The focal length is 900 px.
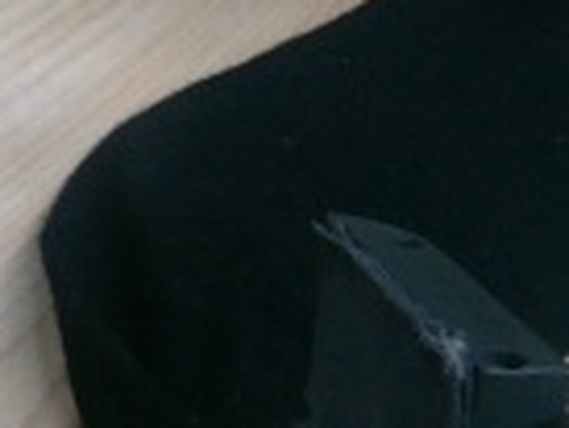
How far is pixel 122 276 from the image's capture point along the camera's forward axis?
14.5 centimetres

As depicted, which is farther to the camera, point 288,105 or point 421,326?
point 288,105

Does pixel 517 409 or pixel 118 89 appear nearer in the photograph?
pixel 517 409

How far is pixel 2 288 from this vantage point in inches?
5.45

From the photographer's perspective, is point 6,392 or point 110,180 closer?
point 6,392

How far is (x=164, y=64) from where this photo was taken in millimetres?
183

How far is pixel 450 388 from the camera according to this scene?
0.078 metres

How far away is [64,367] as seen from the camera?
0.134 meters

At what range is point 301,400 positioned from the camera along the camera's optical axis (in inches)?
5.31

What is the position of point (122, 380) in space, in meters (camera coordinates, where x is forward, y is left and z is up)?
(0.131, 0.024, -0.025)

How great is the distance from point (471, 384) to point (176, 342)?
71 mm

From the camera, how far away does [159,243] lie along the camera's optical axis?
149mm

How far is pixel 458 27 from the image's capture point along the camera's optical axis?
215 millimetres

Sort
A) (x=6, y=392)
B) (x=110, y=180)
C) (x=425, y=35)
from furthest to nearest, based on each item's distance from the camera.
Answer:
1. (x=425, y=35)
2. (x=110, y=180)
3. (x=6, y=392)

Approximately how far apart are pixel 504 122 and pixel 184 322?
8.9 cm

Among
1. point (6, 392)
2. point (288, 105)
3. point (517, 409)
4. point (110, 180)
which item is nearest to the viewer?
point (517, 409)

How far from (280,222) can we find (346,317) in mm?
68

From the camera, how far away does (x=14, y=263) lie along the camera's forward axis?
142 mm

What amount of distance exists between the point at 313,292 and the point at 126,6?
0.252 ft

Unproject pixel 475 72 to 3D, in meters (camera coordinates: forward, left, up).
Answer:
(0.207, -0.038, 0.029)

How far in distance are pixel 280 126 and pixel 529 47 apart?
6.8cm

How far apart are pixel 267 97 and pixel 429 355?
0.108 metres

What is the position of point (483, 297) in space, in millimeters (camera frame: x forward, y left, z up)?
(90, -18, -8)
